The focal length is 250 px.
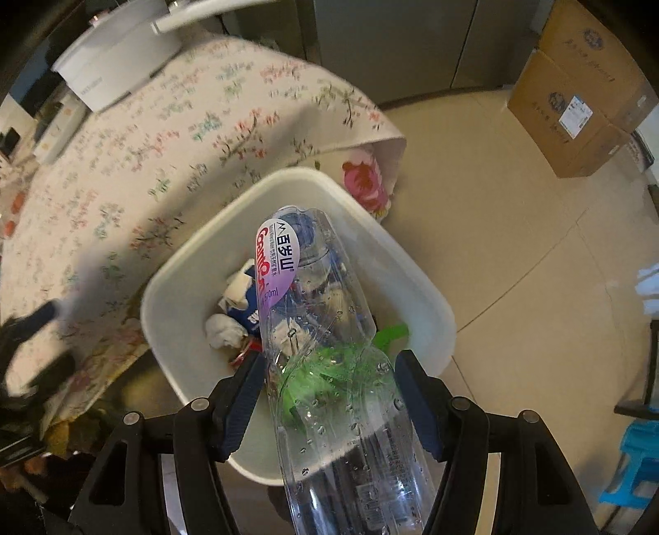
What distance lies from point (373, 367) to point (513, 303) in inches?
20.15

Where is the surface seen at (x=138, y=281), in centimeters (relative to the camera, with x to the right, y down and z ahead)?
(-18.8, -0.6, 19.6)

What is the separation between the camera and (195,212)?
192 millimetres

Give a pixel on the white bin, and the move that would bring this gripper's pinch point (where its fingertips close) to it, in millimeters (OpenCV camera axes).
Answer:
[412,288], offset (67, -36, 75)

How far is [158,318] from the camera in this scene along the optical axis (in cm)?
20.7

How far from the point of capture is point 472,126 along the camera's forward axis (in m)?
0.532

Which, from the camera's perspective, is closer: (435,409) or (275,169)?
(435,409)

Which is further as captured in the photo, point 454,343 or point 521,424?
point 454,343

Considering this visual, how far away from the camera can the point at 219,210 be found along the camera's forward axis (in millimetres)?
209

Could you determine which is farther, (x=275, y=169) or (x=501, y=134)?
(x=501, y=134)

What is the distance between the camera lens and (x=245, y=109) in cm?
17.6

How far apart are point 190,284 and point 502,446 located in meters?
0.276

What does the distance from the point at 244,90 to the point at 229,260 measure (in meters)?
0.182

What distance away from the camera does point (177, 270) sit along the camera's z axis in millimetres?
210

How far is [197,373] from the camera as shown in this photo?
0.717 feet

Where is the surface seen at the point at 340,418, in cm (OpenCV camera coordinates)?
(0.4, 5.1, 9.0)

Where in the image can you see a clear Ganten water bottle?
(325, 329)

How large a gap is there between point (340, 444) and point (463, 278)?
0.468 meters

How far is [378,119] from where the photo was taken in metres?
0.207
